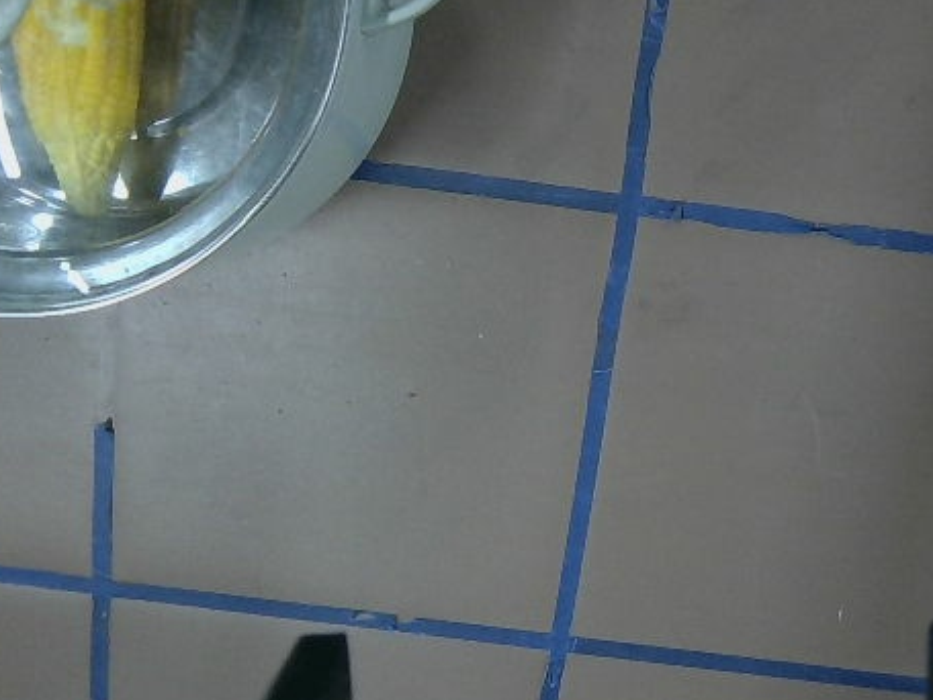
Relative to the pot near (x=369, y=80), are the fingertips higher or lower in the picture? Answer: lower
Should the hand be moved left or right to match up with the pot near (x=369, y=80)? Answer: left
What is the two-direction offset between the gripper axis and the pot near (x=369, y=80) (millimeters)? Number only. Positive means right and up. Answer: -84, 119
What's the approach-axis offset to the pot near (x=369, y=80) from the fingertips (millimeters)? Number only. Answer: 206
